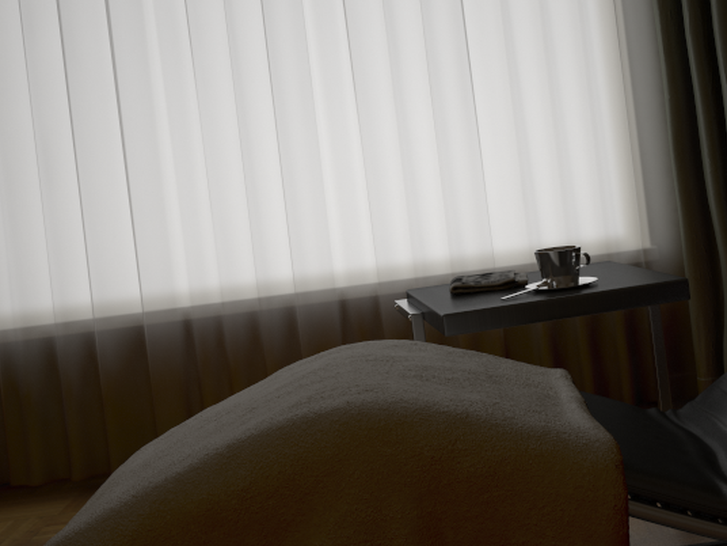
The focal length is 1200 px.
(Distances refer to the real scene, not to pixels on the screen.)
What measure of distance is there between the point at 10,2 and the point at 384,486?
7.69 ft

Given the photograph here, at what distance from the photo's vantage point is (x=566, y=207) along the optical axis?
3339 mm

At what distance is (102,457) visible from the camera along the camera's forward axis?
3518mm

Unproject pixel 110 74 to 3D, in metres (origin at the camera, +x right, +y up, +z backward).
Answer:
(-0.71, 0.56, -3.41)

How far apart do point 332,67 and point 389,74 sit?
0.53 ft

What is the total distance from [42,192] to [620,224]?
1.62 m

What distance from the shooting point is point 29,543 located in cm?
306

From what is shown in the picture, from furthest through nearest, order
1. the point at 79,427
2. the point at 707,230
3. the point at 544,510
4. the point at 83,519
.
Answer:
the point at 79,427 → the point at 707,230 → the point at 83,519 → the point at 544,510

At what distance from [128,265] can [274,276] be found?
42 cm

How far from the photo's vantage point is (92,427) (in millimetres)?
3503

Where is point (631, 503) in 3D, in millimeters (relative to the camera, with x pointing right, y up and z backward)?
(353, -302, -1581)

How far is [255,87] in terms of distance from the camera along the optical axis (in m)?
3.39

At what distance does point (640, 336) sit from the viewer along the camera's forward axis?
3.42 meters

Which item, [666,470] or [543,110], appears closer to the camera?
[666,470]

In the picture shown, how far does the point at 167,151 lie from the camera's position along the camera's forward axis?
3.44 meters

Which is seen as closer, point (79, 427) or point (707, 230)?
point (707, 230)

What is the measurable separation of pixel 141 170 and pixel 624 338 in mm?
1435

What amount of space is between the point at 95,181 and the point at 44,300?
14.6 inches

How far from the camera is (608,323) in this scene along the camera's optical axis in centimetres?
341

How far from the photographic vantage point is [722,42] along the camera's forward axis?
304 centimetres

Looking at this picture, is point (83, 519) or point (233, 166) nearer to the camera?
point (83, 519)

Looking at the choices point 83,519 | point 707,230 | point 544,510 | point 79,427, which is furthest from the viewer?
point 79,427

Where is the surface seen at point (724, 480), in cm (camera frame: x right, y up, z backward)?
(50, -29, -165)
